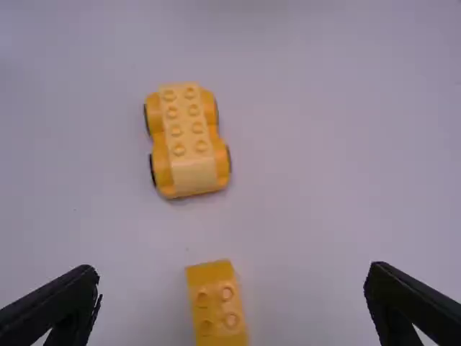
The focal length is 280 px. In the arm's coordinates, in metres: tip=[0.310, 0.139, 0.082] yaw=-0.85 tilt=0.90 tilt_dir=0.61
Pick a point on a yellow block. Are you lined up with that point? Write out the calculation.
Yellow block: pixel (217, 306)
Where the gripper would land if lowered vertically: (213, 294)
Error right in the image ≈ 0.003 m
Error up in the image ≈ -0.008 m
Image right, in the arm's axes = (cos(yaw), sin(yaw)) = (cos(-0.85), sin(-0.85)) = (0.660, -0.751)
Image up, in the arm's axes = (-sin(yaw), cos(yaw)) = (0.751, 0.660)
Move = error right × image right + error up × image up = 0.003 × (0.660, -0.751) + (-0.008) × (0.751, 0.660) = (-0.004, -0.008) m
New position = tip + move = (0.310, 0.139) + (-0.004, -0.008) = (0.306, 0.131) m
Length of the move = √((-0.004)² + (-0.008)²) = 0.009 m
Lined up (within 0.02 m)? 0.009 < 0.02, so yes
